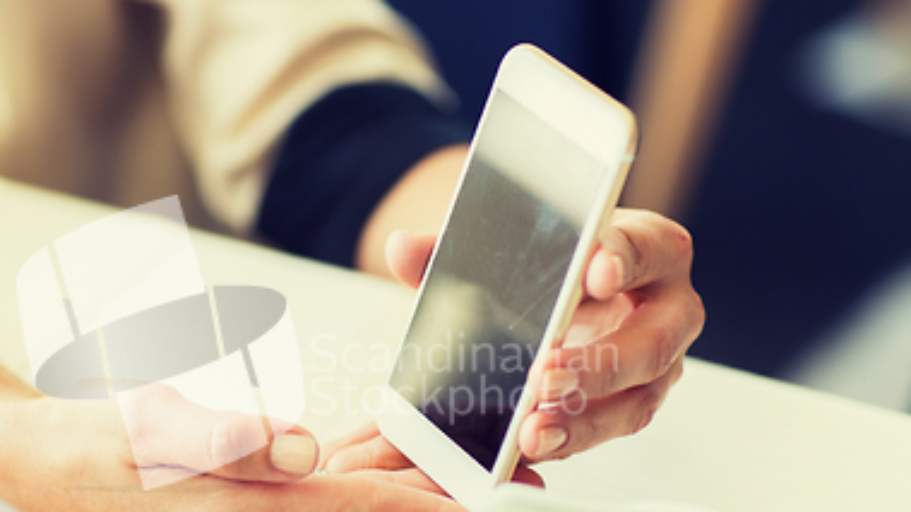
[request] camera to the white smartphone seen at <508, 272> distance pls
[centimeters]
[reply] 53.7 cm
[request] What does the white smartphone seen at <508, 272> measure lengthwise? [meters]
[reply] 0.139 m
